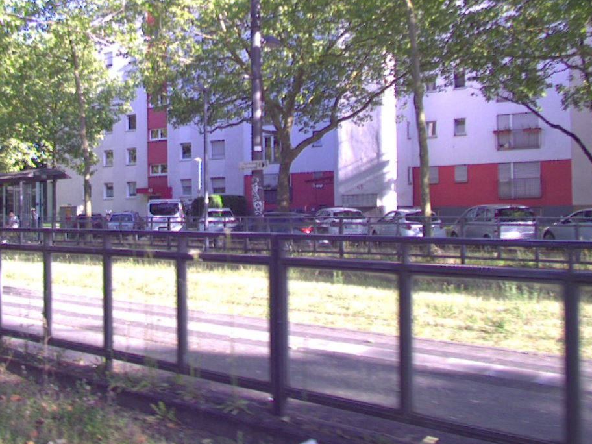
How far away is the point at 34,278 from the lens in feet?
41.8

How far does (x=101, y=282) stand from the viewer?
12.1 metres

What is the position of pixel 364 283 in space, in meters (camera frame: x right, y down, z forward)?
(1.22, 1.10, 12.35)

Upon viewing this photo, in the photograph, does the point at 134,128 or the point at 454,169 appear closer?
the point at 454,169

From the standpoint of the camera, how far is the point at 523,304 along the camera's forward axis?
985 centimetres

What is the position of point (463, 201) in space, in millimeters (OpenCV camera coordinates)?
(9807, -1251, 40739)

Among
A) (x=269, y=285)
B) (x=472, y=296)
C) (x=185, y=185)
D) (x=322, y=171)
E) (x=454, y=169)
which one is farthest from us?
(x=185, y=185)

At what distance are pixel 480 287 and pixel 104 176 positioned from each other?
4652cm

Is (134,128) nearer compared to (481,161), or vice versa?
(481,161)

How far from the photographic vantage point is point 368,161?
38746 mm

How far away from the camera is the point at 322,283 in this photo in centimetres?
1247

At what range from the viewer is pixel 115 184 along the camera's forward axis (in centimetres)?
5297

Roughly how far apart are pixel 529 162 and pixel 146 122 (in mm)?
28410

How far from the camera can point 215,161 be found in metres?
48.4

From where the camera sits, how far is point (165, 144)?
50.6 m

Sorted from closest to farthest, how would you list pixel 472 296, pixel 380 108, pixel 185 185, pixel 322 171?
pixel 472 296
pixel 380 108
pixel 322 171
pixel 185 185

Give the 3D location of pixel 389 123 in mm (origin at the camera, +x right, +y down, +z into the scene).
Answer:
(5236, -5549, 38390)

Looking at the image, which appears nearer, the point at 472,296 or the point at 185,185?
the point at 472,296

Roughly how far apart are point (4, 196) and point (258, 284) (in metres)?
63.9

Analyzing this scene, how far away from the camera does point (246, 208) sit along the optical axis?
155 feet

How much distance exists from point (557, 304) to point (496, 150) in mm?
31343

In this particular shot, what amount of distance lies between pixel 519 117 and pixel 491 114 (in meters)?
1.53

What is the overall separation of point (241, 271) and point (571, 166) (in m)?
29.2
